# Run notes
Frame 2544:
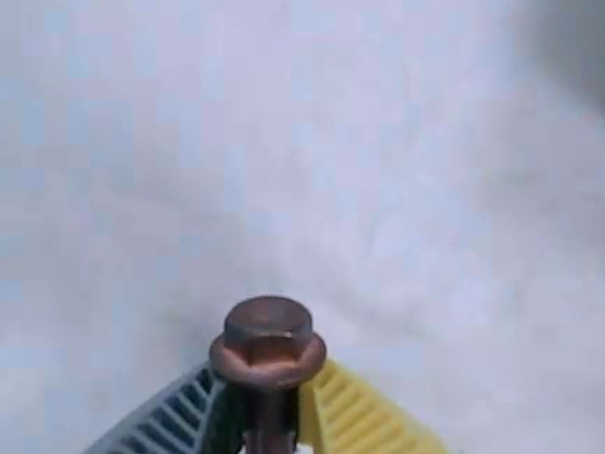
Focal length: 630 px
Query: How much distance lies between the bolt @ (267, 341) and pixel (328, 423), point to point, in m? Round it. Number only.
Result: 0.02
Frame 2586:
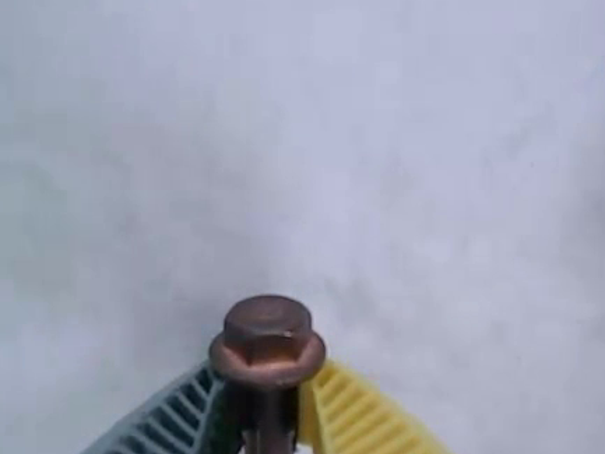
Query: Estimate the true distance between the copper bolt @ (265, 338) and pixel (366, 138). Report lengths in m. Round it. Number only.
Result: 0.06
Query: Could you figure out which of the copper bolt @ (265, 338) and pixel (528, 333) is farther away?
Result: pixel (528, 333)
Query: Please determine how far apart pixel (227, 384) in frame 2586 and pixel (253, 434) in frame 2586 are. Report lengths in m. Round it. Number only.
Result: 0.01
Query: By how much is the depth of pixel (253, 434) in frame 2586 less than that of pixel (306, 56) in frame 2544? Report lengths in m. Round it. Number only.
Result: 0.04
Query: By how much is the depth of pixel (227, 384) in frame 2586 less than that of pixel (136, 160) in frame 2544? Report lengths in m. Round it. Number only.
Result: 0.04
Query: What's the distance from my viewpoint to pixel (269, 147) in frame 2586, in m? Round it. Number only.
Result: 0.15
